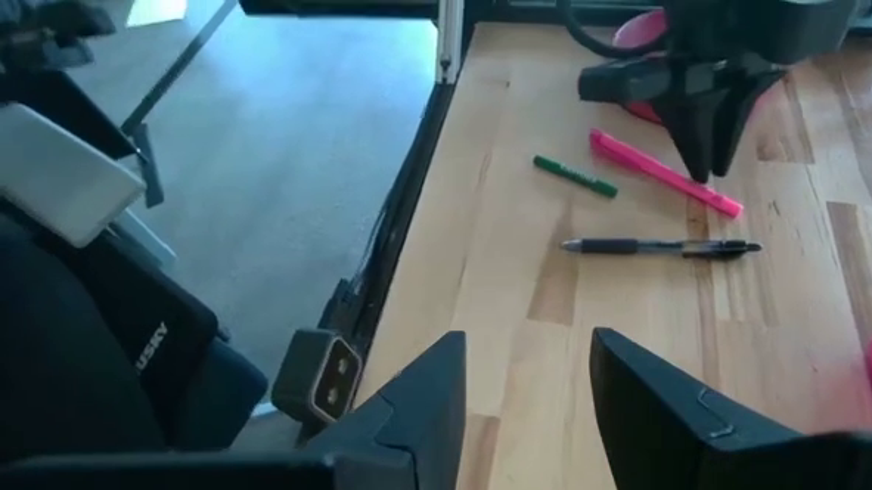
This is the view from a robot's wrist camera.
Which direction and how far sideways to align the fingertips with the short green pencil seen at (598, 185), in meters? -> Just about 0.082 m right.
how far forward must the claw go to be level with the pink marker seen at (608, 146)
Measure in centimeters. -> Around 31.0 cm to go.
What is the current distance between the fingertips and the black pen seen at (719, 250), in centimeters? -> Something like 28.0 cm.
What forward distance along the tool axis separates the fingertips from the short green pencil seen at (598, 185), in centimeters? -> Still 28.2 cm.
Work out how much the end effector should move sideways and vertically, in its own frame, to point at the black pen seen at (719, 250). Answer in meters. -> You'd move 0.158 m right and 0.050 m down.
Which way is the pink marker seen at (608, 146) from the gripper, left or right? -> Looks like right.
